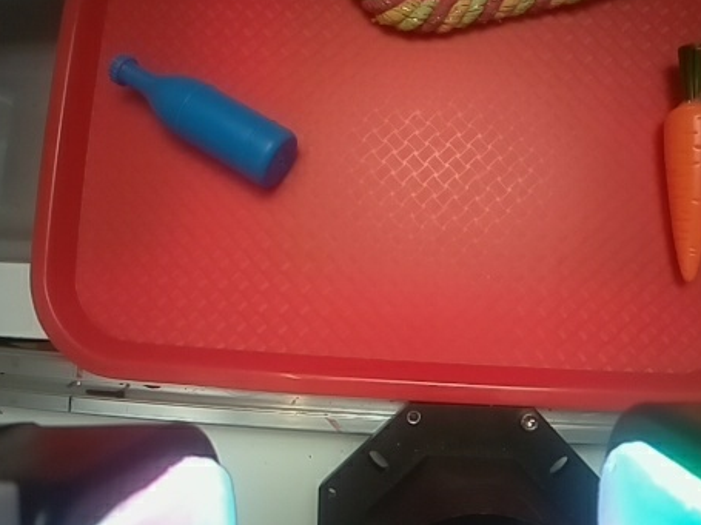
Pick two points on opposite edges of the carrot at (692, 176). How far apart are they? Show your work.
Physical span ≈ 13.3 cm
Edge pixels: (692, 45), (692, 279)
Span in the image = 279 − 45 = 234 px
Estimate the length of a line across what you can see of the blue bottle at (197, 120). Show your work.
Physical span ≈ 3.3 cm
Edge pixels: (186, 141), (215, 89)
Span in the image = √((215 − 186)² + (141 − 89)²) = 60 px
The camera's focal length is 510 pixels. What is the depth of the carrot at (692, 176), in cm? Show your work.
Distance from the camera = focal length × physical span ÷ span in the image = 510 × 13.3 ÷ 234 = 29.0 cm
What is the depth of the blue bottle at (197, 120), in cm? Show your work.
Distance from the camera = focal length × physical span ÷ span in the image = 510 × 3.3 ÷ 60 = 28.1 cm
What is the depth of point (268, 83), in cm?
29.8
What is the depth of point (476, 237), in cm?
29.3
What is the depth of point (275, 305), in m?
0.291
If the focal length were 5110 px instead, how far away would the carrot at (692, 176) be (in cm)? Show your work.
Distance from the camera = focal length × physical span ÷ span in the image = 5110 × 13.3 ÷ 234 = 290.4 cm
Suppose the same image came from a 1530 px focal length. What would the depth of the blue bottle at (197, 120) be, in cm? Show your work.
Distance from the camera = focal length × physical span ÷ span in the image = 1530 × 3.3 ÷ 60 = 84.2 cm
